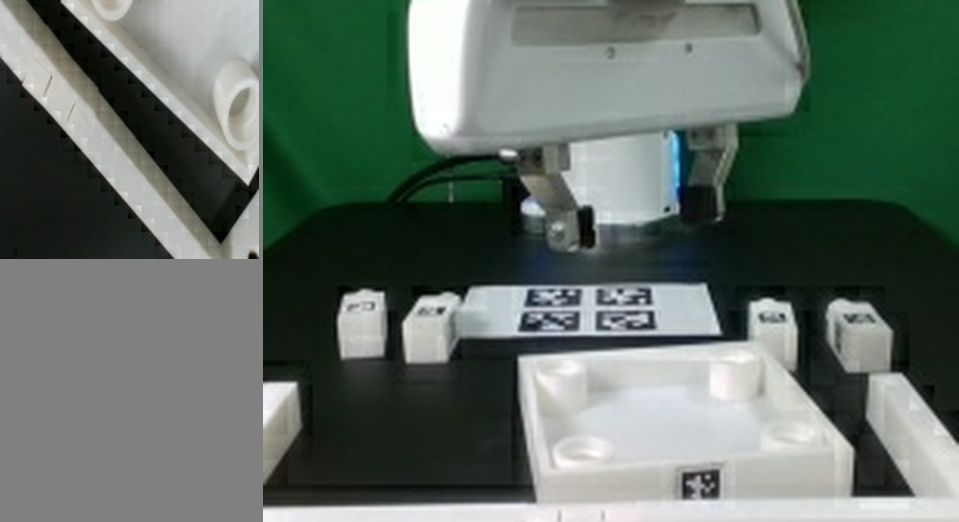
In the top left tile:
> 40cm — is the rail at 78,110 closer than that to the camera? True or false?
true
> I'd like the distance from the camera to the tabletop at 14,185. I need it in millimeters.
243mm, roughly.
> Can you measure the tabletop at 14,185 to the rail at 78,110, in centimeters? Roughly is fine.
The distance is about 9cm.
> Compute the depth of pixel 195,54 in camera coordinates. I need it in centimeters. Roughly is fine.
Depth: 22cm.
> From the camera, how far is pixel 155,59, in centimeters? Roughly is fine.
That's 21cm.
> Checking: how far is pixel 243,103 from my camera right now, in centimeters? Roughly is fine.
Close to 22cm.
